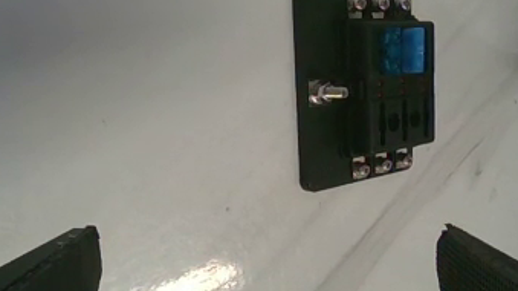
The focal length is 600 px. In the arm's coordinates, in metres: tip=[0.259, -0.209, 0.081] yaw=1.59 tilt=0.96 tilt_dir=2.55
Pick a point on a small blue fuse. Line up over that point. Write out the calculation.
Small blue fuse: pixel (414, 37)
Spot straight below the gripper: (113, 190)
Offset right in the image ≈ 0.125 m
Offset up in the image ≈ 0.055 m
Image right, in the arm's axes = (cos(yaw), sin(yaw)) = (cos(1.59), sin(1.59)) = (-0.019, 1.000)
Image up, in the arm's axes = (-sin(yaw), cos(yaw)) = (-1.000, -0.019)
Move = offset right × image right + offset up × image up = 0.125 × (-0.019, 1.000) + 0.055 × (-1.000, -0.019) = (-0.057, 0.124) m
Target = tip + move = (0.259, -0.209) + (-0.057, 0.124) = (0.202, -0.085) m
Length of the move = √((-0.057)² + 0.124²) = 0.136 m
Lined up already (within 0.02 m)? 0.136 ≥ 0.02, so no
